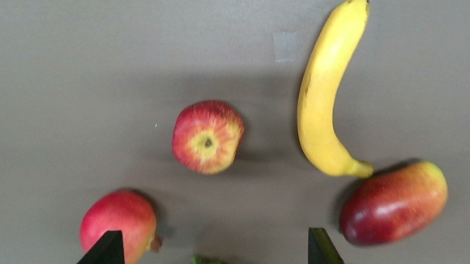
Prompt: As the camera sees it, are both 'the gripper isn't right of the banana' and 'the banana isn't left of the gripper' true?
Response: Yes

Prompt: Suppose each object is pasted where the other one was. Is the mango-like fruit at [393, 202] now to the right or left of the apple?
Response: Left

Prompt: To put the banana dead centre, is aiming the camera a bit more to the right the correct fix?
Response: Yes

Prompt: When passing the apple over to the mango-like fruit at [393, 202], does the object travel rightward in the photo?
Response: Yes

